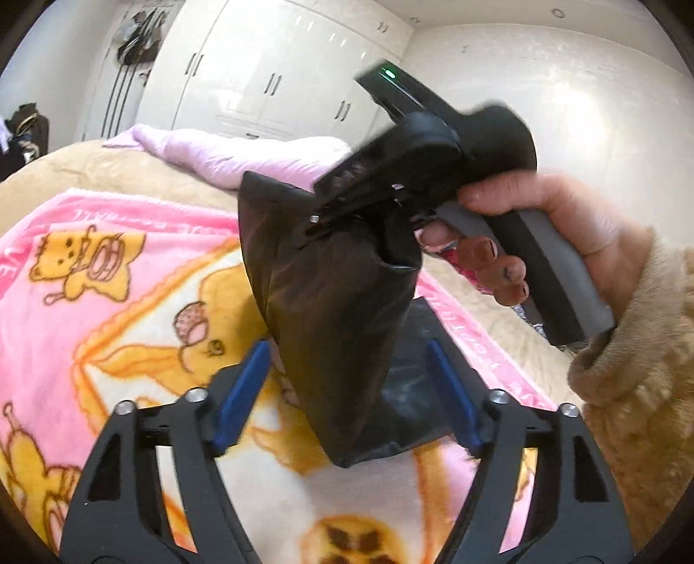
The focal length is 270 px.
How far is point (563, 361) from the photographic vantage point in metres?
0.69

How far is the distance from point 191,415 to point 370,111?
312.6 centimetres

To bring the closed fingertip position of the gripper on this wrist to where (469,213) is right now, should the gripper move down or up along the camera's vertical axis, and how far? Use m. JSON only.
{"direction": "up", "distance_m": 0.069}

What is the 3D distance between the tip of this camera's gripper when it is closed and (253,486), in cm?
16.3

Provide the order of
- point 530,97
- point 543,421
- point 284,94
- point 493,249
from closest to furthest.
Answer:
point 543,421
point 493,249
point 530,97
point 284,94

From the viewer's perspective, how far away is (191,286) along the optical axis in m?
0.34

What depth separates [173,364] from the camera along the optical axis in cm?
23.3

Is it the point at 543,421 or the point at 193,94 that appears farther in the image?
the point at 193,94

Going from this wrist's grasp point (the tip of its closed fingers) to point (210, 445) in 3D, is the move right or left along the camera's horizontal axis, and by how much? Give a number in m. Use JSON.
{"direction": "left", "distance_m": 0.040}

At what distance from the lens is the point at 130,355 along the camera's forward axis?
208mm

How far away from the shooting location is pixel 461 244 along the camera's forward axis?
139 millimetres

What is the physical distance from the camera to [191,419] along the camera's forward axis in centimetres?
6.3

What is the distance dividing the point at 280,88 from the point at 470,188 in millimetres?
2656

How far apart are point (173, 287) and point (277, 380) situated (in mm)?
205

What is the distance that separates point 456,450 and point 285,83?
2.78 meters

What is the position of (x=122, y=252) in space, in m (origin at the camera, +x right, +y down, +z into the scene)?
(-0.357, -0.039, 0.313)

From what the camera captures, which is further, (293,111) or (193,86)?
(293,111)

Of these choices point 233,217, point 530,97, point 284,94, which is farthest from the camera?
point 284,94

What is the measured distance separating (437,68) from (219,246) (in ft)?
8.80

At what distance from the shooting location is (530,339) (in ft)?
2.46

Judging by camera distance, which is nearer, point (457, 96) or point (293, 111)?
point (457, 96)

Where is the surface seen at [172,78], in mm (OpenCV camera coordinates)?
(-1515, -1729, 1460)

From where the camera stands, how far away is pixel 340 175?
130 millimetres

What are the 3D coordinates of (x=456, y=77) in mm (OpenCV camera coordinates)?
(975, -1774, 1741)

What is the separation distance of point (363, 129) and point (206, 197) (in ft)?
8.09

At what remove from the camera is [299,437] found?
0.23 metres

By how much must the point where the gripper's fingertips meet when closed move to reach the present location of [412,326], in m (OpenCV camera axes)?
(0.102, 0.043, 0.271)
